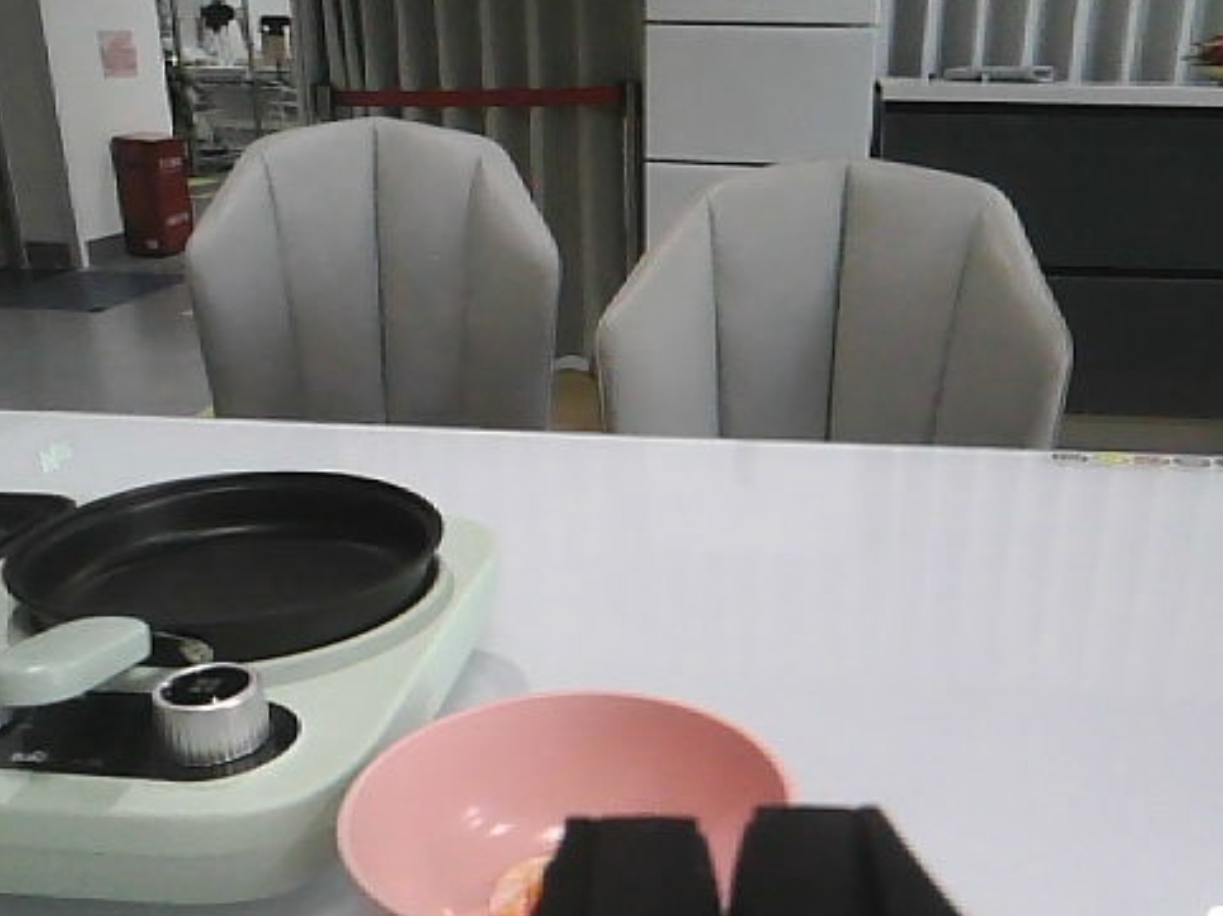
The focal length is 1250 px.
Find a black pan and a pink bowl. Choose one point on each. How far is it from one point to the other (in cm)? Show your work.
Black pan: at (249, 562), depth ≈ 54.1 cm
Pink bowl: at (475, 795), depth ≈ 40.9 cm
Difference in the image plane ≈ 14.3 cm
Depth difference = 54.1 - 40.9 = 13.2 cm
Distance = √(difference in the image plane² + depth difference²) = √(14.3² + 13.2²) = 19.5 cm
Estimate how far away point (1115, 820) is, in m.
0.471
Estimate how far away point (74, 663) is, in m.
0.365
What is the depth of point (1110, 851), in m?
0.452
